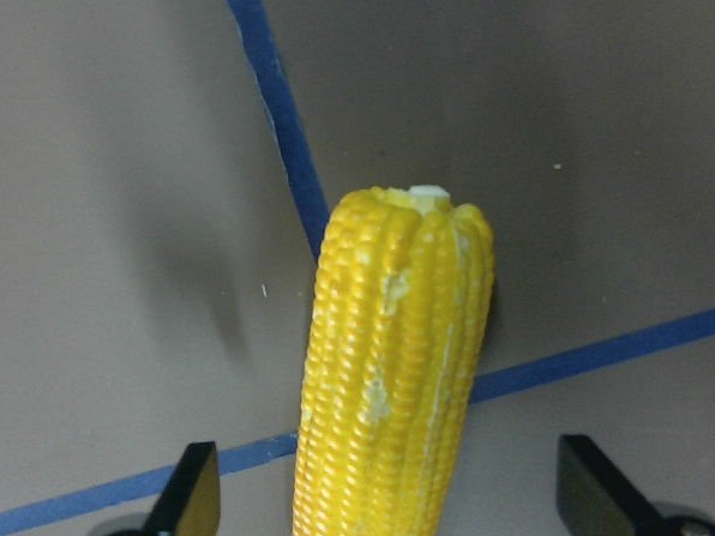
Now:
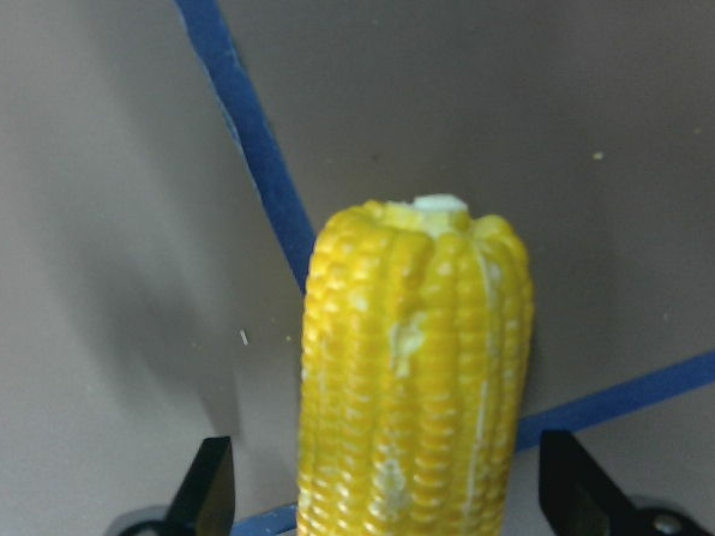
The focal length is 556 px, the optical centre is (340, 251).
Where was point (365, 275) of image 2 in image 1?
[368, 237]
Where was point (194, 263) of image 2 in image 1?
[230, 227]
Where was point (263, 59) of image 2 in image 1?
[300, 69]
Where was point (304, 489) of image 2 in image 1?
[306, 407]
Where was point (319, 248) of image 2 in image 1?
[334, 218]
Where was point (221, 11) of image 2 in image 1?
[270, 29]
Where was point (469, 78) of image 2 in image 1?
[460, 97]
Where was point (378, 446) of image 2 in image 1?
[368, 367]
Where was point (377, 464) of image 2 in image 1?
[366, 381]
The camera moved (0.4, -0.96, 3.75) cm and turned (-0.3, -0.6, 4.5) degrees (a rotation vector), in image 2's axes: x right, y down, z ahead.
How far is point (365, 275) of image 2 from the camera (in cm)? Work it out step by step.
In image 1: (368, 237)
Lens distortion: small
Without the rotation = (368, 237) rotated by (0.3, 0.6, -4.5) degrees = (373, 232)
Disparity in y = 232 - 275 = -43 px
Pixels from centre = 232 - 251 = -19 px
Depth = (focal length × move down - pixels from centre × move ahead) / disparity = (556 × (-0.96) - (-19) × 3.75) / (-43) = (-533.76 - (-71.25)) / (-43) = -462.51 / (-43) = 10.8 cm
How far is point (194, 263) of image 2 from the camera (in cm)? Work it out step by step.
In image 1: (230, 227)
Lens distortion: small
Without the rotation = (230, 227) rotated by (0.3, 0.6, -4.5) degrees = (234, 233)
Disparity in x = 234 - 194 = 40 px
Pixels from centre = 234 - 340 = -106 px
Depth = (focal length × move right - pixels from centre × move ahead) / disparity = (556 × 0.4 - (-106) × 3.75) / 40 = (222.4 - (-397.5)) / 40 = 619.9 / 40 = 15.5 cm
